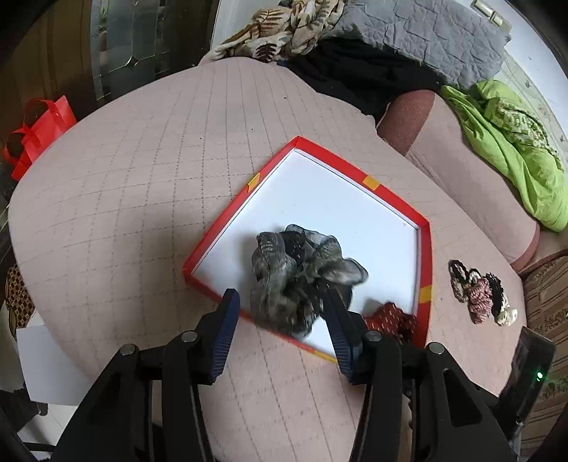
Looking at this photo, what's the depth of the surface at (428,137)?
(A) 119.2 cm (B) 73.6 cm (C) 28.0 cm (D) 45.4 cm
D
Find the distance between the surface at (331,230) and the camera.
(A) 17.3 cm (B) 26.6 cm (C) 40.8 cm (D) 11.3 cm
B
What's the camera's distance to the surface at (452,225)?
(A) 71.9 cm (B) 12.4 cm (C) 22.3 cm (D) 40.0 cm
D
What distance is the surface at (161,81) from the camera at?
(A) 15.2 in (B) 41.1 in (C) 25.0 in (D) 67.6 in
A
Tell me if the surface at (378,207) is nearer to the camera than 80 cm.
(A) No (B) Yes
B
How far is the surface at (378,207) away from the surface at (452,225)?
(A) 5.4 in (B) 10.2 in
B
